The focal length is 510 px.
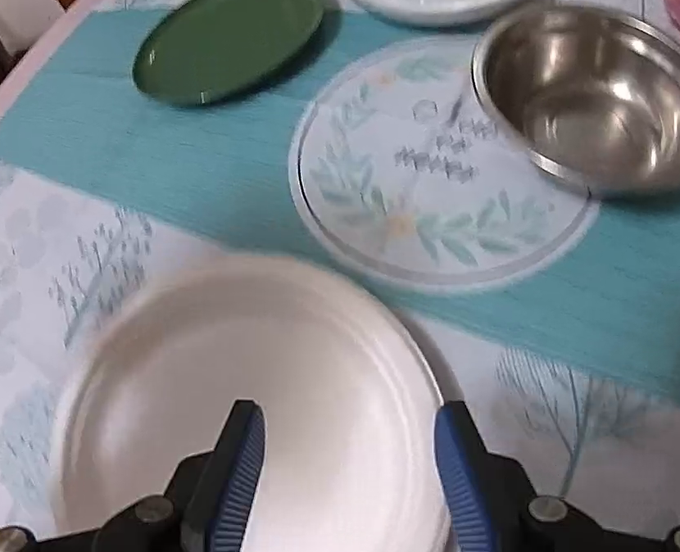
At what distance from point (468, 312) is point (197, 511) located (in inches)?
7.82

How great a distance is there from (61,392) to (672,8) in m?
0.525

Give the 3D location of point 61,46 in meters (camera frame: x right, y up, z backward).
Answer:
(-0.343, 0.284, -0.500)

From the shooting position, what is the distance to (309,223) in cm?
29.7

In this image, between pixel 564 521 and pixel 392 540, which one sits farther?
pixel 392 540

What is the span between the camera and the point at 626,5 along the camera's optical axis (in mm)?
323

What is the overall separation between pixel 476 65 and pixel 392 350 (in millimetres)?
164

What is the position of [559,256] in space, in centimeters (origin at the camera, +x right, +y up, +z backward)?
(11.9, 1.1, -25.2)

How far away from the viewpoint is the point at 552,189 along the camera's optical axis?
26.9cm

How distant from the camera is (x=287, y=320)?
26.4cm

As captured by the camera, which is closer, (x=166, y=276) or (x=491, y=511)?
(x=491, y=511)

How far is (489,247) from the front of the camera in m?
0.264

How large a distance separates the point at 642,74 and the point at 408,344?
23.0 centimetres

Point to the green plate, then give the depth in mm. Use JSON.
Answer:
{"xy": [228, 39], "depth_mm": 394}

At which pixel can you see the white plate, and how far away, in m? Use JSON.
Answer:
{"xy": [328, 456], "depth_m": 0.231}

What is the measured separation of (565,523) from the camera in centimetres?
6.7

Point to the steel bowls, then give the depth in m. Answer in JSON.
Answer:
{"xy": [601, 103], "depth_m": 0.281}

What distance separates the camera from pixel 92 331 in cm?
30.3

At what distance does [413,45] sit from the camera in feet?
1.131
